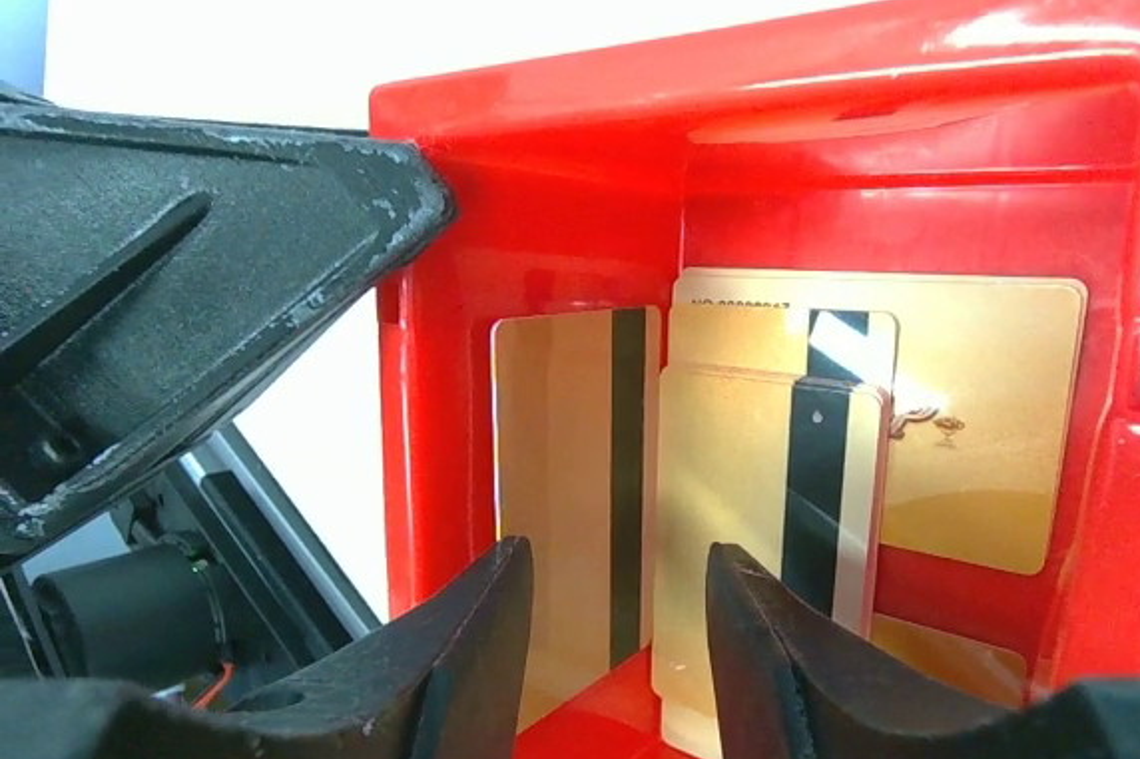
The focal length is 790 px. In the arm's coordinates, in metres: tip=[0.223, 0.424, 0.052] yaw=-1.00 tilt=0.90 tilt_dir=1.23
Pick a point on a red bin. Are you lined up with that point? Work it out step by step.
Red bin: pixel (917, 104)
Going straight down, the gripper lands at: (747, 505)
Gap right in the image: about 0.055 m
Gap up in the image: about 0.071 m
Image right, in the arm's axes = (cos(yaw), sin(yaw)) = (cos(-1.00), sin(-1.00)) = (0.540, -0.841)
Image up, in the arm's axes = (-sin(yaw), cos(yaw)) = (0.841, 0.540)
Move = gap right * image right + gap up * image up = 0.055 * (0.540, -0.841) + 0.071 * (0.841, 0.540) = (0.089, -0.008) m
Goal = tip + move = (0.223, 0.424) + (0.089, -0.008) = (0.312, 0.416) m
Distance to move = sqrt(0.089^2 + (-0.008)^2) = 0.089 m
Lined up (within 0.02 m)? 0.089 >= 0.02, so no
